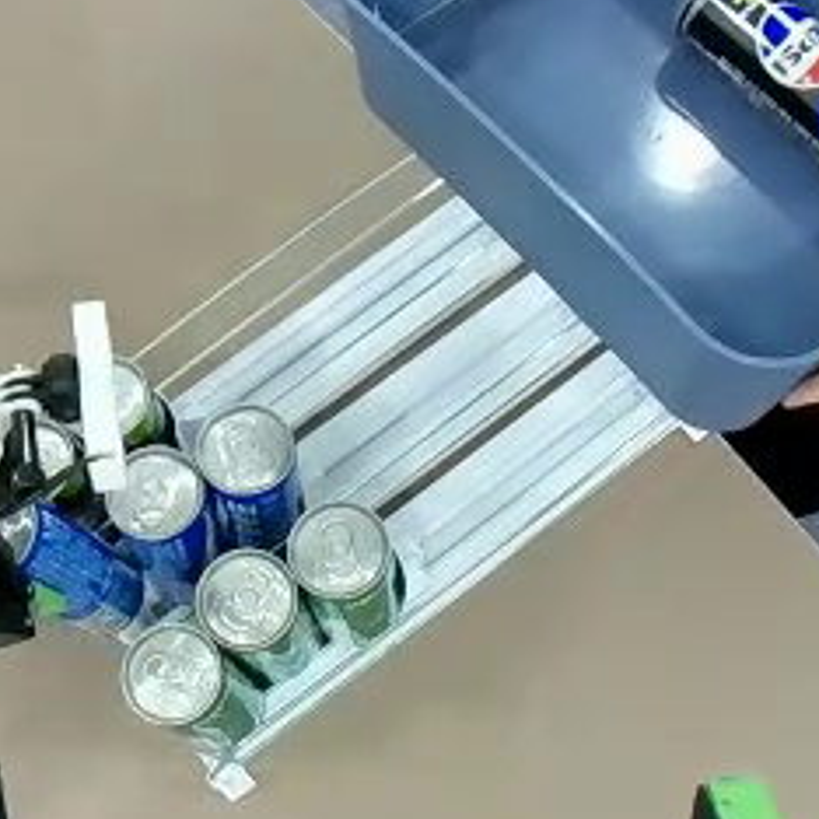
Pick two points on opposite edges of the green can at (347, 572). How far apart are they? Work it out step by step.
Actual size ≈ 4.9 cm
Opposite edges: (306, 593), (394, 549)
Size in the image = √((394 − 306)² + (593 − 549)²) = 98 px
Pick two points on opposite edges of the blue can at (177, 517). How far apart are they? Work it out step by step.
Actual size ≈ 4.9 cm
Opposite edges: (127, 547), (205, 501)
Size in the image = √((205 − 127)² + (547 − 501)²) = 91 px
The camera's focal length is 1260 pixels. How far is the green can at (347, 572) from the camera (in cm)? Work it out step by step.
Distance = focal length × actual size ÷ size in the image = 1260 × 4.9 ÷ 98 = 63.0 cm
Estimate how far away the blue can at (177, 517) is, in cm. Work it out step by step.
Distance = focal length × actual size ÷ size in the image = 1260 × 4.9 ÷ 91 = 67.8 cm
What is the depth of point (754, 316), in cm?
54.9
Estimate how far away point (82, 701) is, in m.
0.764
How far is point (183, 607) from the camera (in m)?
0.718
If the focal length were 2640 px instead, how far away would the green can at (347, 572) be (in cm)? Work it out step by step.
Distance = focal length × actual size ÷ size in the image = 2640 × 4.9 ÷ 98 = 132.0 cm
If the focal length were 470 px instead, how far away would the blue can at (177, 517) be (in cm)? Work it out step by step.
Distance = focal length × actual size ÷ size in the image = 470 × 4.9 ÷ 91 = 25.3 cm
